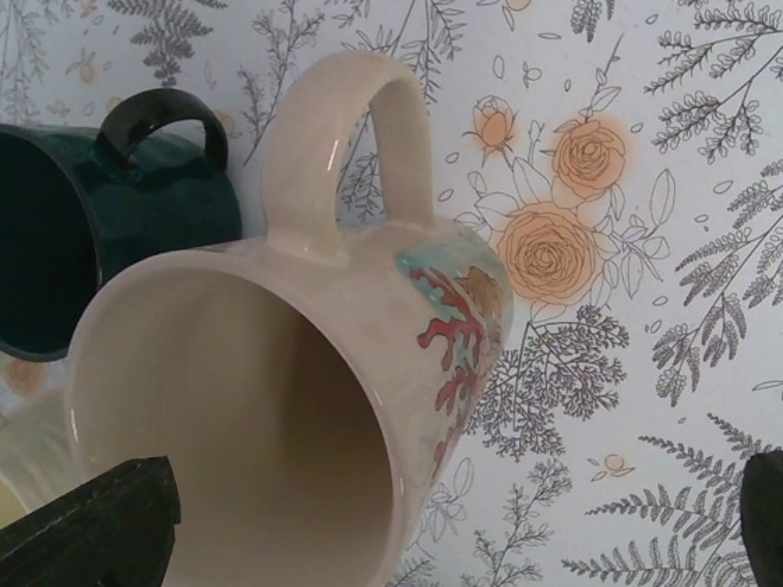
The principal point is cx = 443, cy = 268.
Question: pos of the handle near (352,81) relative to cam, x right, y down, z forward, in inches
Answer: (-0.8, -1.6, 5.2)

